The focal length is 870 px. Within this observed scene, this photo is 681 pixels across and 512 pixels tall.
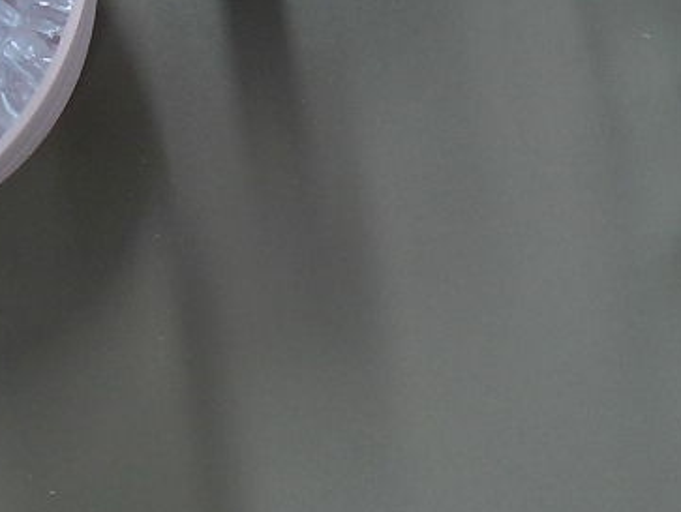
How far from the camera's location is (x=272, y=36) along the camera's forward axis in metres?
0.359

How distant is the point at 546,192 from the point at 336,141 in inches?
3.40

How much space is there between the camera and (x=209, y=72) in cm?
35.7

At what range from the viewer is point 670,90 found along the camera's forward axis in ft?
1.197

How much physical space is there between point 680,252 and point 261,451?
18.4 centimetres

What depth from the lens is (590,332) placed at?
1.169 ft

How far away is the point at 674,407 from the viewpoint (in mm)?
356

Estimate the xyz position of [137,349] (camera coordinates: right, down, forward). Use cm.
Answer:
(-8.3, 3.8, 34.7)

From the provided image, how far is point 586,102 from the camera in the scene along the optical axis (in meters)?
0.363

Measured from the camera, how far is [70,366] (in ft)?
1.133

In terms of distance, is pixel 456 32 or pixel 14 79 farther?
pixel 456 32

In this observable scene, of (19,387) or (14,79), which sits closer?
(14,79)

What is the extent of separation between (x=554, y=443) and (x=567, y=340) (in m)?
0.041

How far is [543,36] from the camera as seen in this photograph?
0.364 metres

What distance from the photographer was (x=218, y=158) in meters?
0.354

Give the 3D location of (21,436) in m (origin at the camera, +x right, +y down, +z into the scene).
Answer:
(-0.130, 0.074, 0.342)

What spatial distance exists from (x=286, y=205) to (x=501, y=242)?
0.088m

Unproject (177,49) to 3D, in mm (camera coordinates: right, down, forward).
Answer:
(-68, -86, 357)

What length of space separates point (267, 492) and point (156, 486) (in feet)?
0.147

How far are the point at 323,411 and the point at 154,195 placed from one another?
0.367 feet
